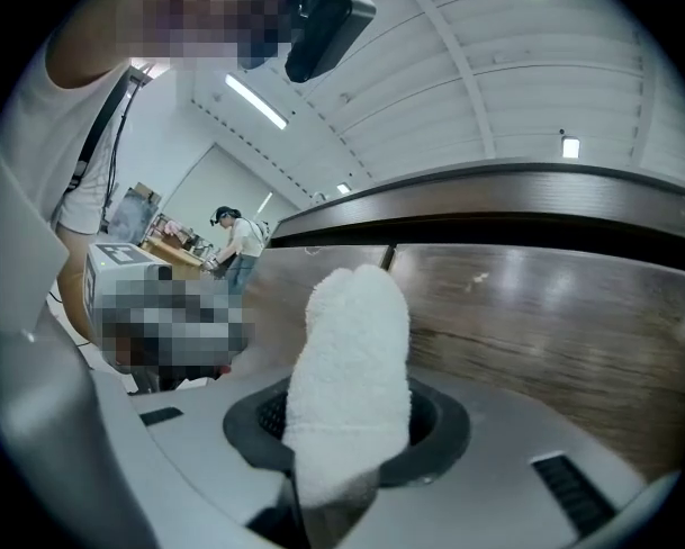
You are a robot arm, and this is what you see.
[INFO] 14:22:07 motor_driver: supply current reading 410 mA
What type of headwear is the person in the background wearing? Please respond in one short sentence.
The person in the background is wearing a dark cap.
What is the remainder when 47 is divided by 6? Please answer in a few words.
The remainder is 5
Check: the cloth seen at (350, 370) nearer than 0.4 feet to camera? Answer in JSON.
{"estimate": true}
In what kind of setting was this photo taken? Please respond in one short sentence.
The photo was taken indoors, in a large room with a white ceiling and bright lights.
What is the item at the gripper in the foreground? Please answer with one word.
Cloth
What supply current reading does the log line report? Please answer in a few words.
410 mA
